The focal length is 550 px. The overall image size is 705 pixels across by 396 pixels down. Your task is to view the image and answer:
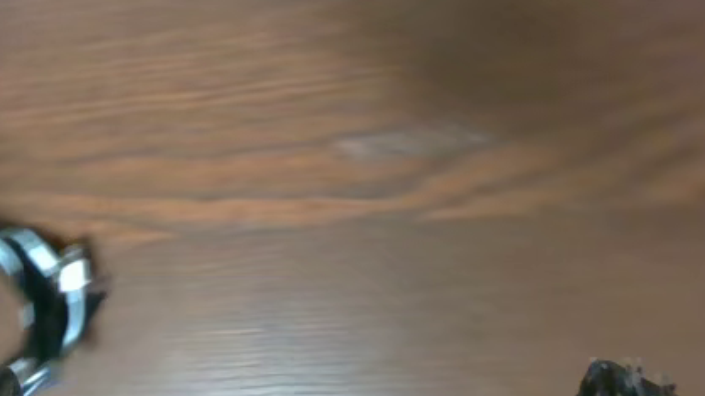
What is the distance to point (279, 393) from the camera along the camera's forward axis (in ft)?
0.98

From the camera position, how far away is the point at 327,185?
0.32m

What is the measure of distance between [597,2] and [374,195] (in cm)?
16.1

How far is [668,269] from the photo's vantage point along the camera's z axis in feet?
0.98

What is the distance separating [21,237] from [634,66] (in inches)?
14.26

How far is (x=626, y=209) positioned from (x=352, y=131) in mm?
151

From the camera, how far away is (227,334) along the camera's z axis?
1.005 ft

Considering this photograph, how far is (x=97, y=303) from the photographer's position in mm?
312

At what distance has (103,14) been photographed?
338 millimetres

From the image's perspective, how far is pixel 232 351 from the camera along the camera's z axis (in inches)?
12.01

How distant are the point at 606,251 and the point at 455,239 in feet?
0.25

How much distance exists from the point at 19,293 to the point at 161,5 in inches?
7.71

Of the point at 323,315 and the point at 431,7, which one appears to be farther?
the point at 431,7

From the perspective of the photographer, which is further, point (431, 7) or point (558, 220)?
point (431, 7)

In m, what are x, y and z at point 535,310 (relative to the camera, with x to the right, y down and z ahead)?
(0.095, 0.060, 0.300)

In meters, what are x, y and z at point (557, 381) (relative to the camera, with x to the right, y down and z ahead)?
(0.106, 0.096, 0.294)

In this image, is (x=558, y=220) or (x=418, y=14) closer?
(x=558, y=220)

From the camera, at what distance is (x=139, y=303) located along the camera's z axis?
0.31m

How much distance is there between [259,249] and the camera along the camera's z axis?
0.31 meters

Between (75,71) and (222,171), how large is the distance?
0.391ft

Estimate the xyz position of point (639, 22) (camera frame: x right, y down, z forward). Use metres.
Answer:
(0.153, -0.094, 0.319)
